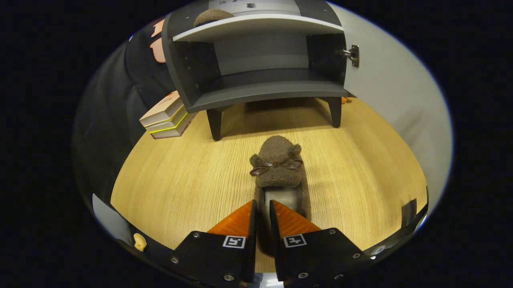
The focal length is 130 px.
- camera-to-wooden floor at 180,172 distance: 9.9 inches
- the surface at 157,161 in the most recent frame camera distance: 11.6 inches
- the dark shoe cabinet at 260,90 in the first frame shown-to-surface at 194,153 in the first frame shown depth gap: 2.4 inches
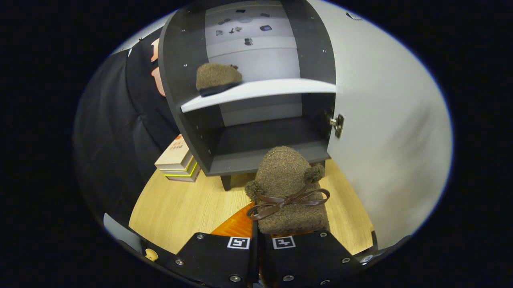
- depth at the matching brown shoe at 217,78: 9.0 inches
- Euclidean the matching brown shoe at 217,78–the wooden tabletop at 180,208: 17.3 inches
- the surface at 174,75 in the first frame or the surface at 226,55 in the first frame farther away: The surface at 226,55 in the first frame
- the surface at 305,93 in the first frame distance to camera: 8.1 inches
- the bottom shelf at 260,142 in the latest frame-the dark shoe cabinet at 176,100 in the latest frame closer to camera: The dark shoe cabinet
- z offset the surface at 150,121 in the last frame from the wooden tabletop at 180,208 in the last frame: 14.4 inches
